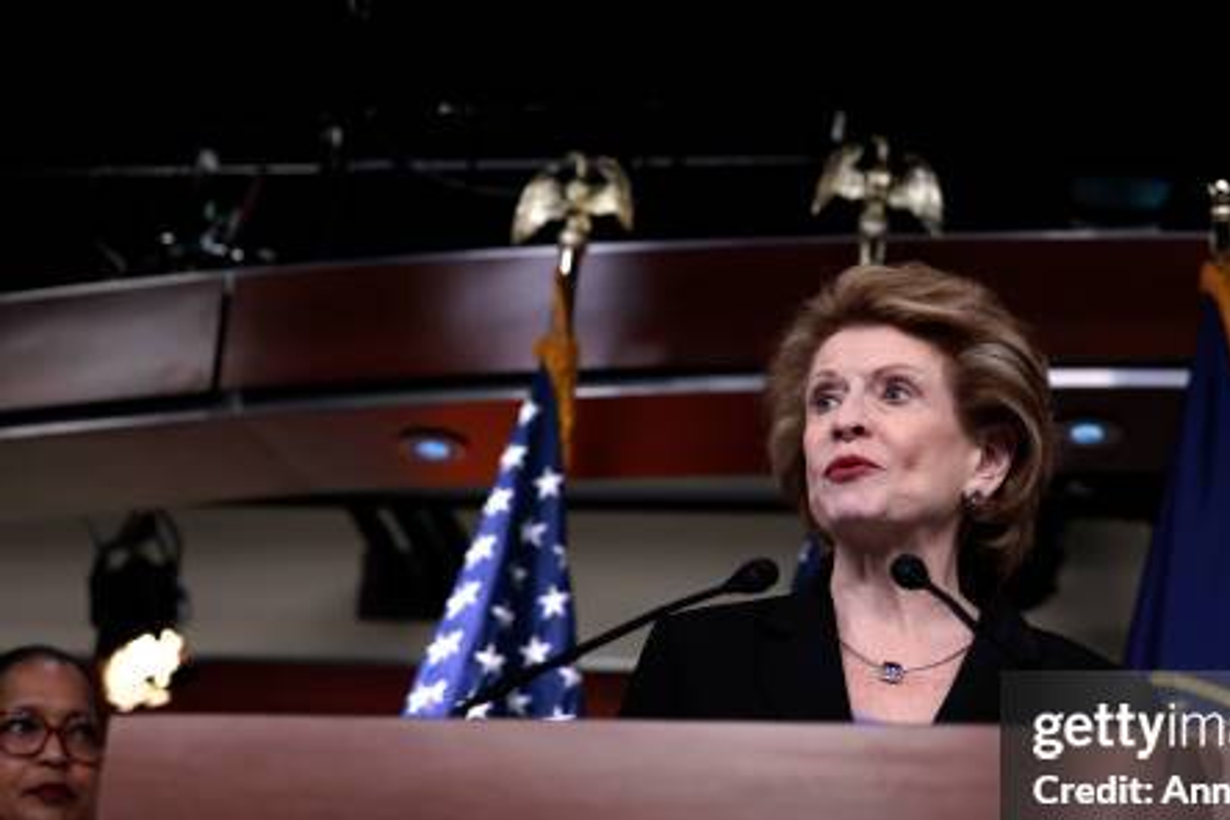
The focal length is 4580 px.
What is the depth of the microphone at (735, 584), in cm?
364.7
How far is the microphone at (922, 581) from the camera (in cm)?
384.2
